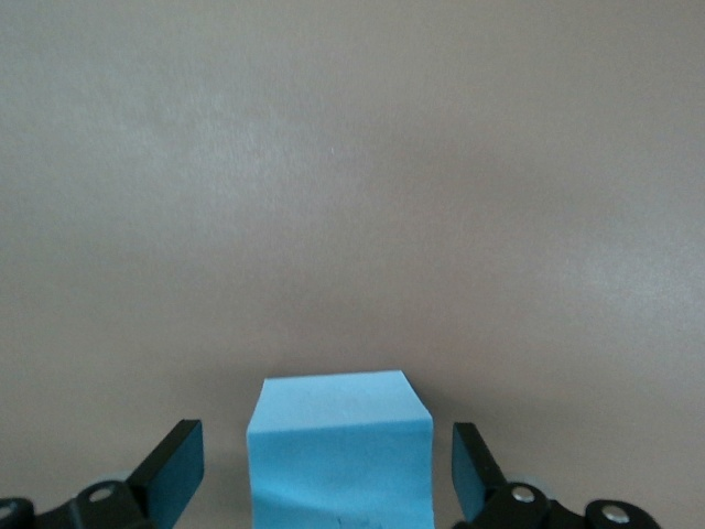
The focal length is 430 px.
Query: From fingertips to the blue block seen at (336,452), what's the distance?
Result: Roughly 1 inch
